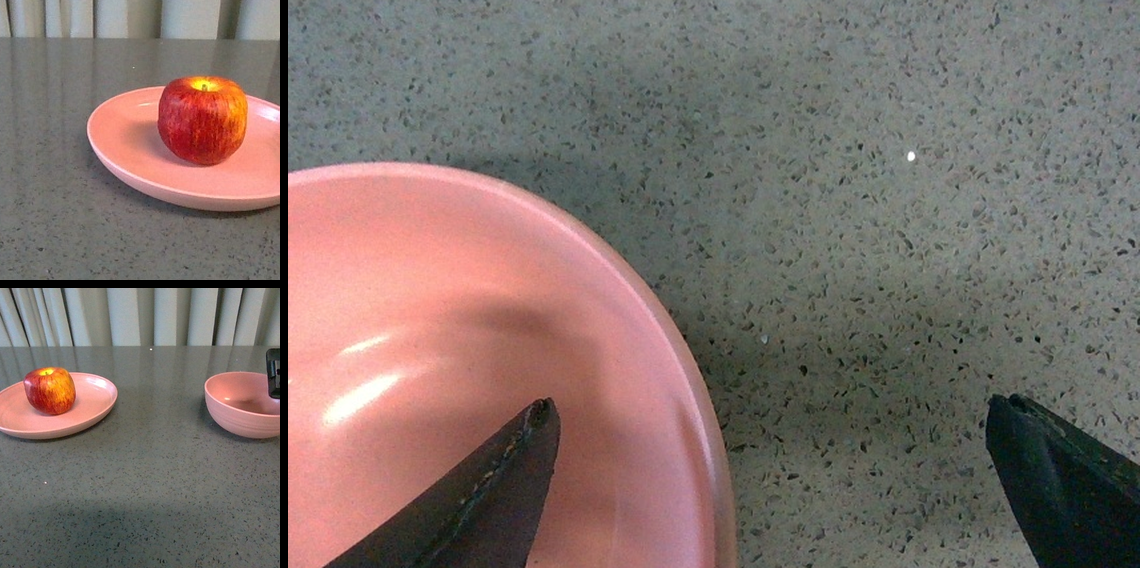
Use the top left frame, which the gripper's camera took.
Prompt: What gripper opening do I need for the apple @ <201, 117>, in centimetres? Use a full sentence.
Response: The apple @ <201, 117> has a width of 6.8 cm.

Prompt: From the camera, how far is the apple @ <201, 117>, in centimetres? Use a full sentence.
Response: Along the camera's viewing axis, the apple @ <201, 117> is 31.4 cm out.

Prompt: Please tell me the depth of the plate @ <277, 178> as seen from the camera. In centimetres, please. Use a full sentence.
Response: The plate @ <277, 178> has a depth from the camera of 33.1 cm.

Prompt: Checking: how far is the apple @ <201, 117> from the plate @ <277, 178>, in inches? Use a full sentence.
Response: The Euclidean distance from the apple @ <201, 117> to the plate @ <277, 178> measures 3.2 in.

